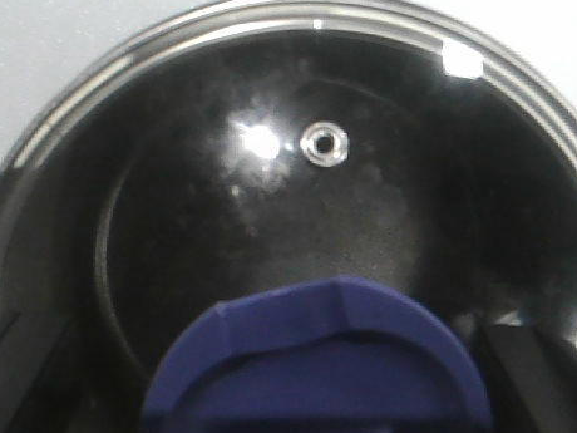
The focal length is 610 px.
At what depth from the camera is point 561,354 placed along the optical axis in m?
0.10

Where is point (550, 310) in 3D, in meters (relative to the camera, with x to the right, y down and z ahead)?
(0.075, 0.027, 0.180)

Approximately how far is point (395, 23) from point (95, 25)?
12.9cm

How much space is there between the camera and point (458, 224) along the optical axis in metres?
0.23

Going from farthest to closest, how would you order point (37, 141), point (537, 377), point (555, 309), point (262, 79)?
point (262, 79), point (555, 309), point (37, 141), point (537, 377)

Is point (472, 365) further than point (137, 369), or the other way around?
point (137, 369)

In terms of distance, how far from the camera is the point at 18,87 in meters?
0.23

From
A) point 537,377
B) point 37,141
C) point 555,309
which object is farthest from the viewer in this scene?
point 555,309

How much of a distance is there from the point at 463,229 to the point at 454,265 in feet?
0.05

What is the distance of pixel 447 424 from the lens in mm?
104

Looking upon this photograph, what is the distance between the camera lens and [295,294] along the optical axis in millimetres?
102

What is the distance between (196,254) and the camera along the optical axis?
0.23 meters

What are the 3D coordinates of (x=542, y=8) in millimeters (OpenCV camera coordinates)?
(91, -74, 225)

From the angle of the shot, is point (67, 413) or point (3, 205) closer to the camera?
point (67, 413)

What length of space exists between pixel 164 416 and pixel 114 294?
14.0 centimetres

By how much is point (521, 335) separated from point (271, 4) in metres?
0.09

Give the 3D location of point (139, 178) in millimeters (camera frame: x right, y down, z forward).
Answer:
(-55, -14, 226)

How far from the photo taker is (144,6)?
22.2 centimetres

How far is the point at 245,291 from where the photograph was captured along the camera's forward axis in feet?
0.77

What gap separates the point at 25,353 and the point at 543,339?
80 mm

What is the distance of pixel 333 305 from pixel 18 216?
0.287 feet

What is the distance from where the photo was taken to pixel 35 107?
0.746 feet

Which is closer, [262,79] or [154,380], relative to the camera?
[154,380]
